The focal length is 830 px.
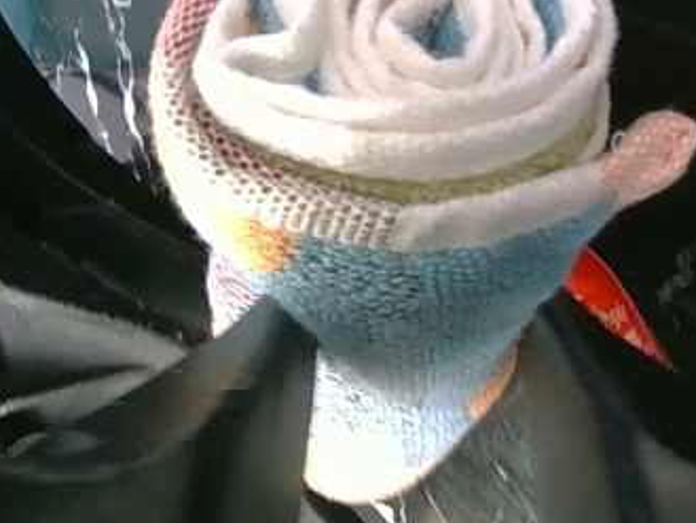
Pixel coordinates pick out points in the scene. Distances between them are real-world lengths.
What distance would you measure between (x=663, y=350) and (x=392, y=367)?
40 mm

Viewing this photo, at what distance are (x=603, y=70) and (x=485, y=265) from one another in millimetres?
28

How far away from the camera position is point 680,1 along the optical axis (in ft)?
0.346

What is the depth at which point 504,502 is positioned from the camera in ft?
0.671

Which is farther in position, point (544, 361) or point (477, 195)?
point (544, 361)

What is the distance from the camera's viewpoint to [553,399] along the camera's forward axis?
0.404 ft

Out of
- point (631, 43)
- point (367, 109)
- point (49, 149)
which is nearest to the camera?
point (367, 109)

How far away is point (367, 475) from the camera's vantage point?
0.164 m

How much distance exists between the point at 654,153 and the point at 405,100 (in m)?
0.033

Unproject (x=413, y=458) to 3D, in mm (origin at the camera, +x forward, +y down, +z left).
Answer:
(158, 36, -13)

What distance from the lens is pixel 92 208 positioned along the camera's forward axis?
196 millimetres

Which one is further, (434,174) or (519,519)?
(519,519)

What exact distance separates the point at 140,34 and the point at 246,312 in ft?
0.519

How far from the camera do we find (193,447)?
89 millimetres

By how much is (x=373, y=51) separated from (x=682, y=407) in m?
0.056

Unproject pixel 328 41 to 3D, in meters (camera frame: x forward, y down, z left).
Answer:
(0.101, -0.027, 0.002)

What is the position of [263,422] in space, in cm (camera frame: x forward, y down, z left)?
(10.8, 2.0, 1.0)

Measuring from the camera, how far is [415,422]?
5.68 inches

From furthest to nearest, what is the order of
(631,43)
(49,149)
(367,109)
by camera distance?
(49,149)
(631,43)
(367,109)

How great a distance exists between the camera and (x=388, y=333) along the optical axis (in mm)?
114

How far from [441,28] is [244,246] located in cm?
3.7

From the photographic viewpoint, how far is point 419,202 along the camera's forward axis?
0.095 m

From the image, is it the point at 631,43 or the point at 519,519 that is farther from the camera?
the point at 519,519
